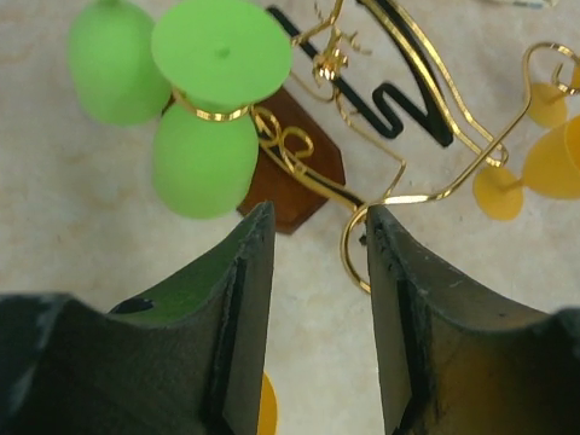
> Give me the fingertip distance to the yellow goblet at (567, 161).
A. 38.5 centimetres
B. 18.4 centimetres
A
